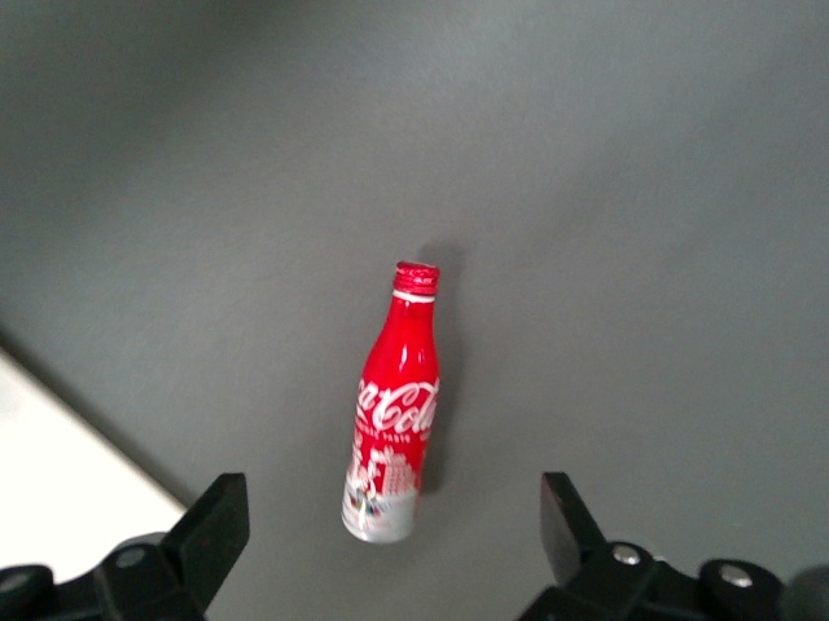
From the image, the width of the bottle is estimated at 4.6 cm.
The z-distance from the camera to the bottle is 29.3 cm.
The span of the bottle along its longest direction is 18.0 cm.
